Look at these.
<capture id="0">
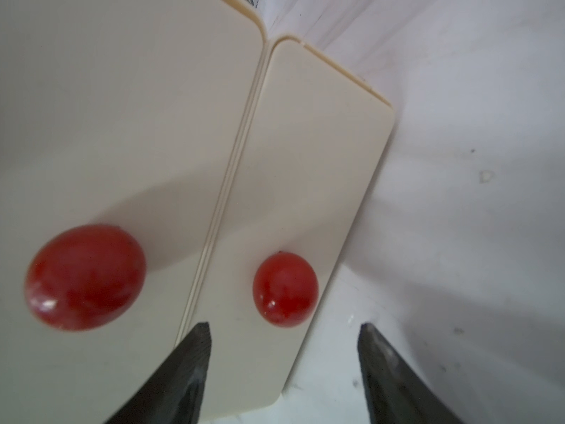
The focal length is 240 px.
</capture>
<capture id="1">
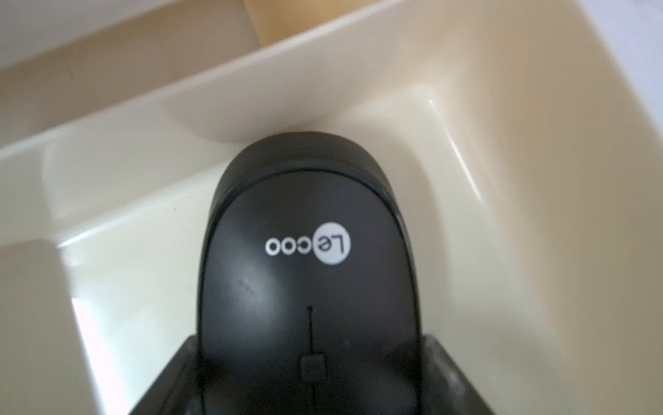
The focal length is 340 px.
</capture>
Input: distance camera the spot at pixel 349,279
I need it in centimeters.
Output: about 8.0 centimeters
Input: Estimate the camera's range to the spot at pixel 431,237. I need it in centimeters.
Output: about 11.9 centimeters
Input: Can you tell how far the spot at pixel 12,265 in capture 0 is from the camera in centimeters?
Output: about 7.8 centimeters
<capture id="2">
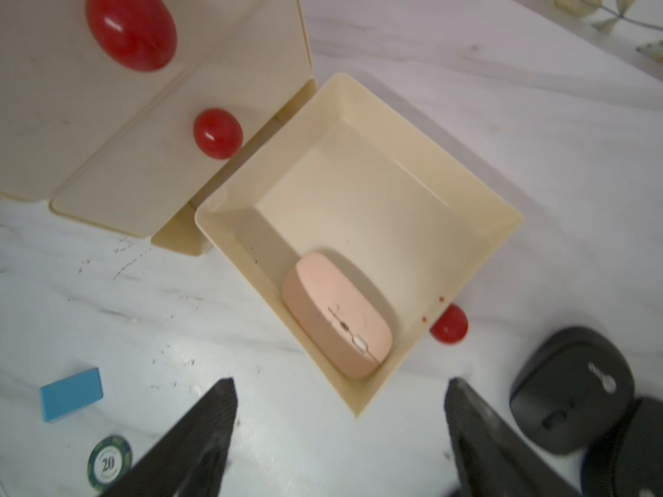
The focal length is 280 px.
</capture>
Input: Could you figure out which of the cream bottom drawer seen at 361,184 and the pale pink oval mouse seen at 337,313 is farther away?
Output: the cream bottom drawer
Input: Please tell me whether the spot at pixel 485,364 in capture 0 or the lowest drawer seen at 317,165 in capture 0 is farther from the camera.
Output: the lowest drawer seen at 317,165 in capture 0
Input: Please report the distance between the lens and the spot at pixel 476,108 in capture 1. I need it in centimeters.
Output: about 11.5 centimeters
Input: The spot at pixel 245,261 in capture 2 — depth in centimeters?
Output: about 28.1 centimeters
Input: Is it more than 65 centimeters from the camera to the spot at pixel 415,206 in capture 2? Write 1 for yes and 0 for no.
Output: 0
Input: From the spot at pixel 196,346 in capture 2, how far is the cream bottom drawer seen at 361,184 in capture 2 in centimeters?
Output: about 22.1 centimeters
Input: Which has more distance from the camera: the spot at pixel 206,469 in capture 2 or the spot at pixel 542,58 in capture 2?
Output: the spot at pixel 542,58 in capture 2
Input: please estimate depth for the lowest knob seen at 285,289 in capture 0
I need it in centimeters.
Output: about 10.2 centimeters
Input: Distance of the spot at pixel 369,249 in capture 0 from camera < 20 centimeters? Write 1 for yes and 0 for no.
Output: 1
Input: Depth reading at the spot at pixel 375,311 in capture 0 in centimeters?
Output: about 11.3 centimeters
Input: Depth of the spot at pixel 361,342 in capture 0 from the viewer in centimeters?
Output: about 9.5 centimeters
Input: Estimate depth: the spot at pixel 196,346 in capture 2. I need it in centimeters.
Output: about 27.7 centimeters
